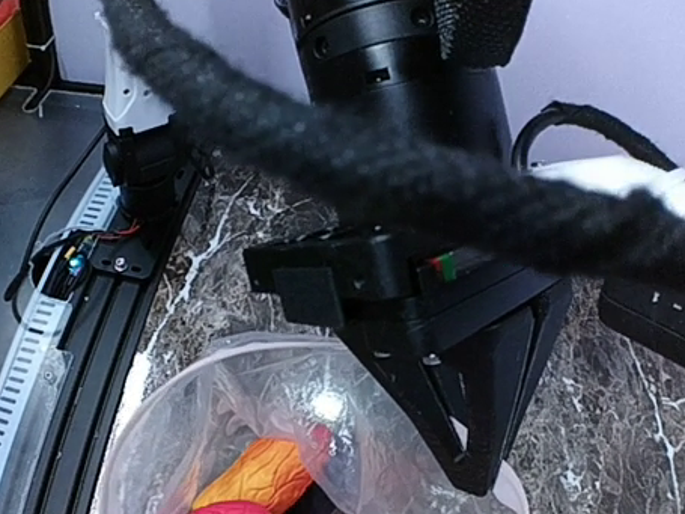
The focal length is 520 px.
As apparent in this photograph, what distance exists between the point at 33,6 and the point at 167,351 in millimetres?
512

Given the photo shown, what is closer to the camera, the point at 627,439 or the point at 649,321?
the point at 649,321

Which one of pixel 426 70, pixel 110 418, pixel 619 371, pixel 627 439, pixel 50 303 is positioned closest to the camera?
pixel 426 70

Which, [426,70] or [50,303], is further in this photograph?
[50,303]

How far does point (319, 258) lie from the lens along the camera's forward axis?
0.388 ft

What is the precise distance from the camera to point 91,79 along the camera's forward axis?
681 mm

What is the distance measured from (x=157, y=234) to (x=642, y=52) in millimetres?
636

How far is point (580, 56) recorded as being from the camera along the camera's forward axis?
0.58 m

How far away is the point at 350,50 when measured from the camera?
0.12 meters

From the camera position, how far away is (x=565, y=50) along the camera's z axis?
1.882ft

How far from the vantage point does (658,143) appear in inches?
25.79

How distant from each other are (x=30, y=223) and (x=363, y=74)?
0.54 metres

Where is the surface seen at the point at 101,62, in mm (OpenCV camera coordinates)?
(-348, -287, 661)

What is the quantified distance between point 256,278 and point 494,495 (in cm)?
11.9

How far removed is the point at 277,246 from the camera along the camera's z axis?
0.14 metres

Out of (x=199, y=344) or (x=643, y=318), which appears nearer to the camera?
(x=643, y=318)

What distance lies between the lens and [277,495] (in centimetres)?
29.7

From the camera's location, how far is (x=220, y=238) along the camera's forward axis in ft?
1.85

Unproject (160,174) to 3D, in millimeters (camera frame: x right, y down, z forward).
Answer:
(-176, -82, 477)

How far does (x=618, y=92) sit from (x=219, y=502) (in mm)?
665

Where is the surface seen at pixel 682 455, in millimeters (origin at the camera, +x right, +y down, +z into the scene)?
(420, 237, 505)

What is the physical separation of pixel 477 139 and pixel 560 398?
0.49 m

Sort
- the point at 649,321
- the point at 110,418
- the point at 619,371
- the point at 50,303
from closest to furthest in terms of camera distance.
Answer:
the point at 649,321
the point at 110,418
the point at 50,303
the point at 619,371
